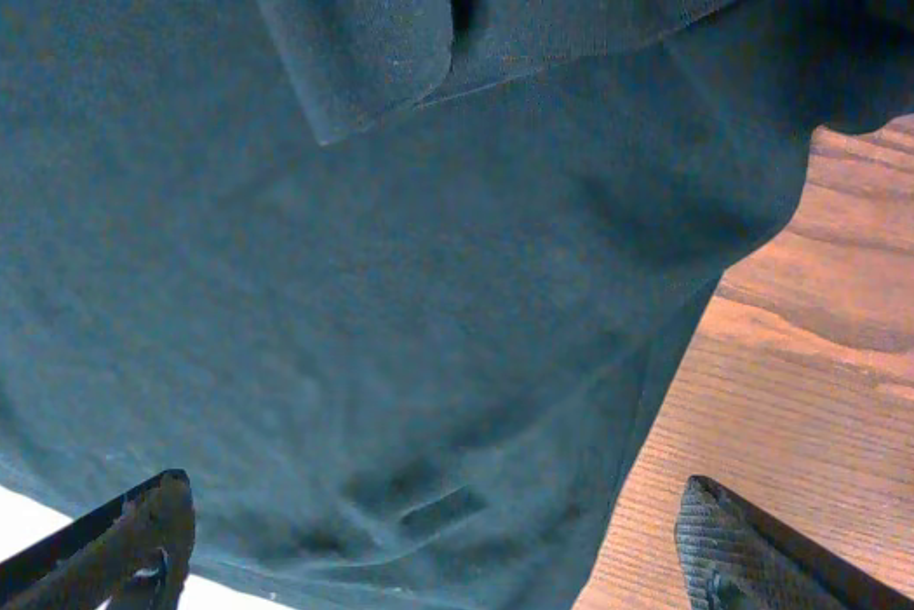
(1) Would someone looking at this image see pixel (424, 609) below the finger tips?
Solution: Yes.
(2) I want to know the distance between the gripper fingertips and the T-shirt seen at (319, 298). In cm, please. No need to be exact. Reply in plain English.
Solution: The fingertips are 16 cm from the T-shirt seen at (319, 298).
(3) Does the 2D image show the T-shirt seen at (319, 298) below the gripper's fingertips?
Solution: No.
